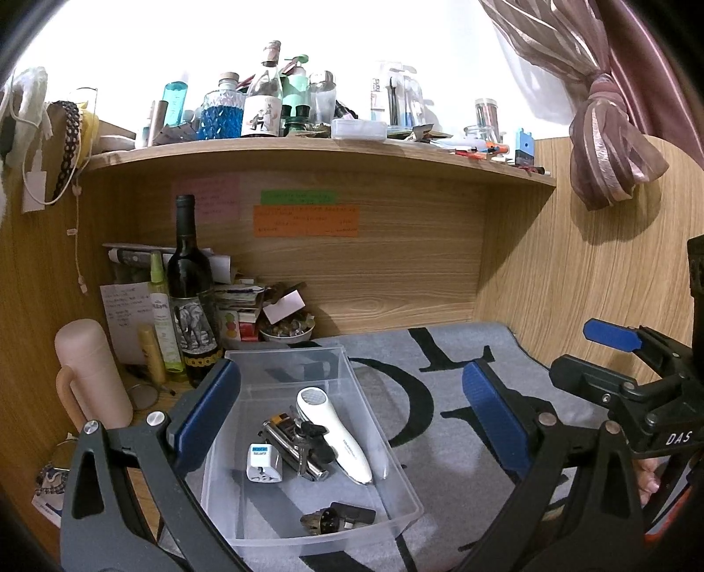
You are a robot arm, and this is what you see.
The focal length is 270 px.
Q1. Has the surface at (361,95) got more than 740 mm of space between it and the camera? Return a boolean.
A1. False

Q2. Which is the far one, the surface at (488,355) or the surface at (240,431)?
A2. The surface at (488,355)

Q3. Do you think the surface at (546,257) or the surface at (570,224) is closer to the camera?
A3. The surface at (570,224)

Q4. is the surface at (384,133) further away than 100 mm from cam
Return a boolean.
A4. True

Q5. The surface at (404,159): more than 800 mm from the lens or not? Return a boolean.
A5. False

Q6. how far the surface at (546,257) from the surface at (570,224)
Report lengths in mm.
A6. 85 mm

